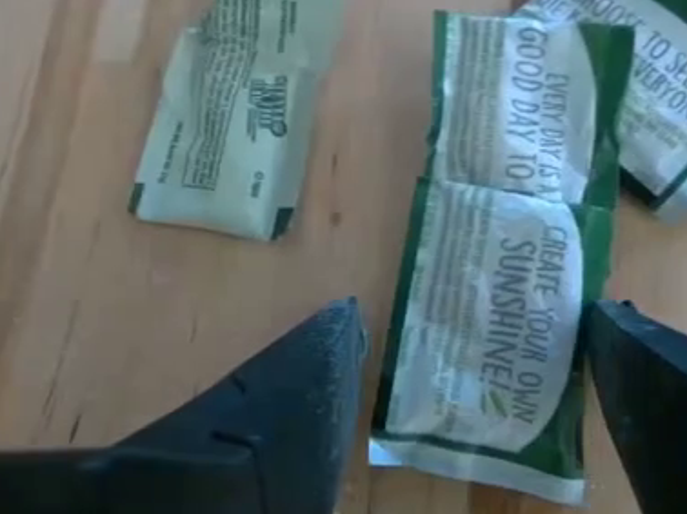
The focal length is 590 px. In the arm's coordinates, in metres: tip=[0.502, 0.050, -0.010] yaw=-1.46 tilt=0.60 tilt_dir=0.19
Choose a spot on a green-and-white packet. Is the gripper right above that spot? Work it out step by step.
Green-and-white packet: pixel (504, 329)
Where the gripper would land: (481, 322)
Gap right in the image ≈ 0.004 m
Gap up in the image ≈ -0.001 m
Image right, in the arm's axes = (cos(yaw), sin(yaw)) = (cos(-1.46), sin(-1.46)) = (0.111, -0.994)
Image up, in the arm's axes = (-sin(yaw), cos(yaw)) = (0.994, 0.111)
Move = gap right · image right + gap up · image up = 0.004 · (0.111, -0.994) + (-0.001) · (0.994, 0.111) = (-0.001, -0.004) m
New position = tip + move = (0.502, 0.050) + (-0.001, -0.004) = (0.501, 0.046) m
Distance to move = √((-0.001)² + (-0.004)²) = 0.004 m
Lined up (within 0.02 m)? 0.004 < 0.02, so yes
